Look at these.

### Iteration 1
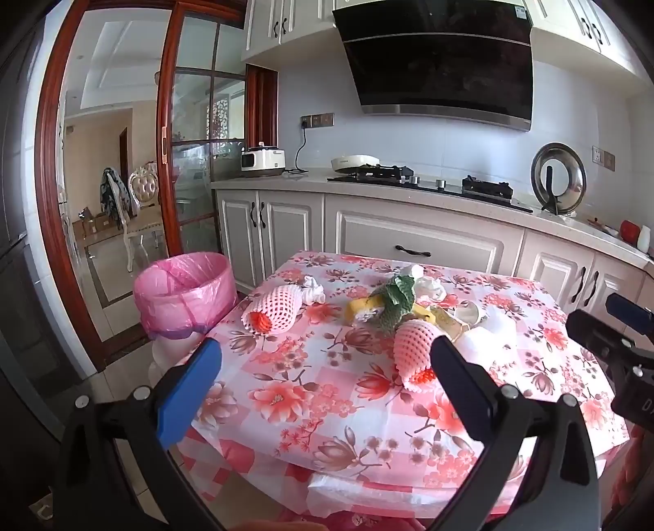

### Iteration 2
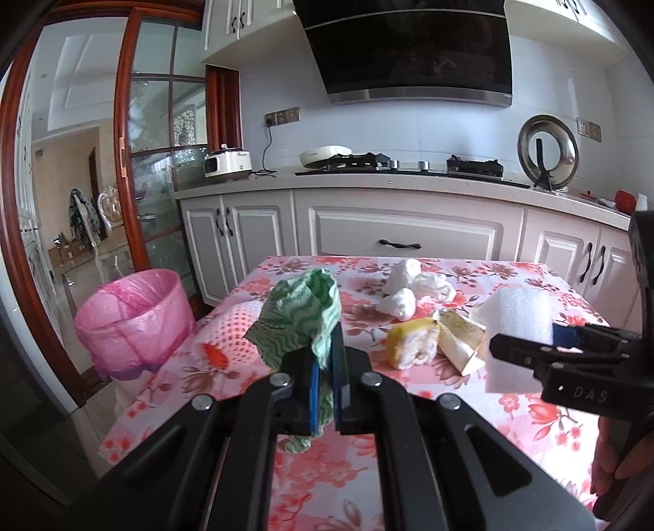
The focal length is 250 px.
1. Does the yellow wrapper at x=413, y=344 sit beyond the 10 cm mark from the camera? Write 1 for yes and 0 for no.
1
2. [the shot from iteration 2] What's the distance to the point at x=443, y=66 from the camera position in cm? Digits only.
72.4
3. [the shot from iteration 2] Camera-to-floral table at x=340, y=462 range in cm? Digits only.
18.3
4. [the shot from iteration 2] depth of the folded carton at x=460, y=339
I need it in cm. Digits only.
28.3
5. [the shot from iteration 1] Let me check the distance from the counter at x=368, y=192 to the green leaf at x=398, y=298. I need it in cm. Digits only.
52.5
